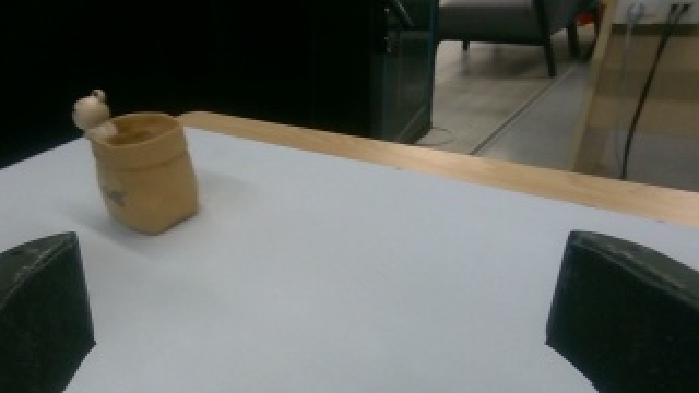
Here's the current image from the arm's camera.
How broad is the tan cup, in centimetres? A rough figure will do. Say it as you would aloud.
Answer: seven centimetres
